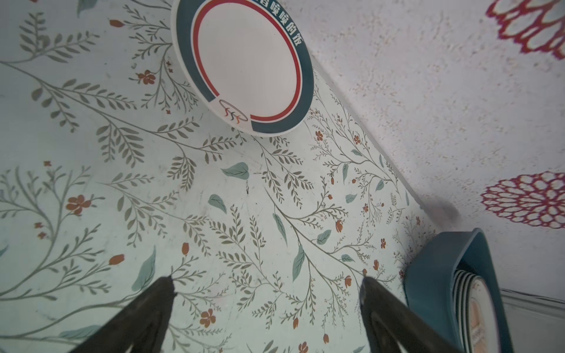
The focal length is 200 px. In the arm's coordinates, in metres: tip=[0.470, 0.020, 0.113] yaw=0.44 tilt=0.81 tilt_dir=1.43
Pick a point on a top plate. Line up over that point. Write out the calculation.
Top plate: pixel (240, 47)
Spot straight below the gripper: (204, 252)
Gap right in the picture ≈ 0.027 m
Gap up in the picture ≈ 0.215 m
Picture right, in the arm's axes = (cos(yaw), sin(yaw)) = (cos(0.44), sin(0.44)) = (0.905, 0.426)
Picture up, in the arm's axes = (-sin(yaw), cos(yaw)) = (-0.426, 0.905)
Move = gap right · picture right + gap up · picture up = 0.027 · (0.905, 0.426) + 0.215 · (-0.426, 0.905) = (-0.067, 0.206) m
New position = tip + move = (0.470, 0.020) + (-0.067, 0.206) = (0.403, 0.226) m
Distance to move = √((-0.067)² + 0.206²) = 0.217 m
Already lined up (within 0.02 m)? 0.217 ≥ 0.02, so no
